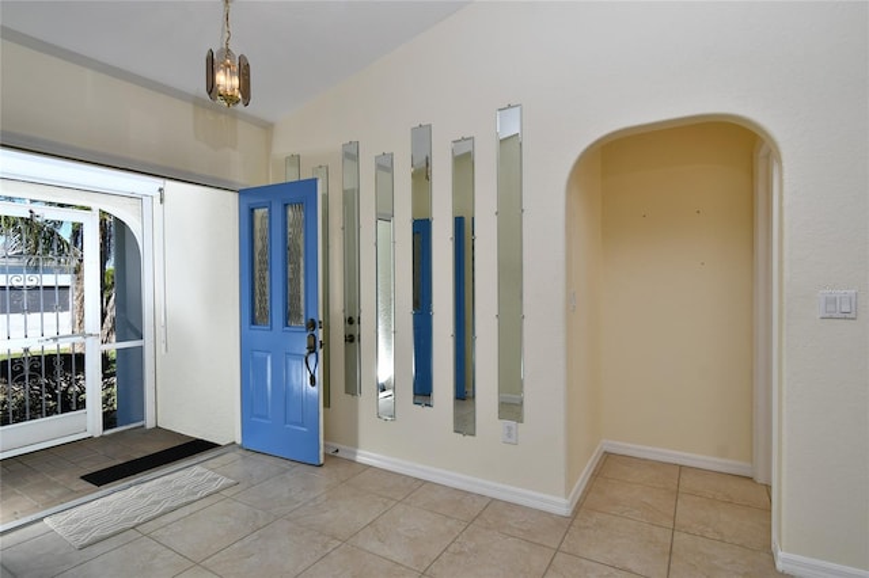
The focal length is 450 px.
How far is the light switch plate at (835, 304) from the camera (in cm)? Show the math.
Endpoints: (819, 304), (856, 304)
Actual size ≈ 16.7 cm
Size in pixels = 856 − 819 = 37 px
Distance from the camera = focal length × actual size / size in pixels = 450 × 16.7 / 37 = 203.1 cm
